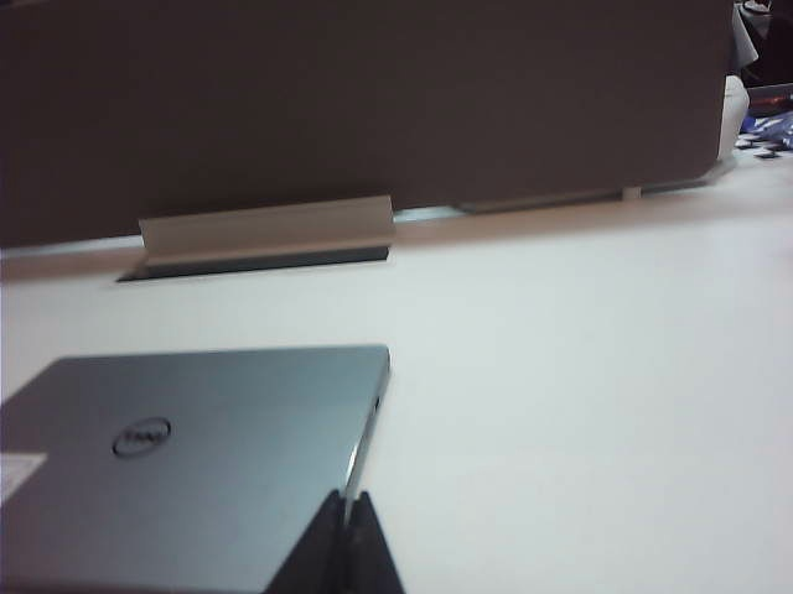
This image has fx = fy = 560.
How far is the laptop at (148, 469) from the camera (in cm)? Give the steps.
Actual size ≈ 23.5 cm
Edges: (32, 469), (362, 469)
Size in the image = 362 − 32 = 330 px
Depth = focal length × actual size ÷ size in the image = 560 × 23.5 ÷ 330 = 39.9 cm
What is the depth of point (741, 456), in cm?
34.5
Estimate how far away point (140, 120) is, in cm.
77.4
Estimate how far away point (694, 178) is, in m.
0.74
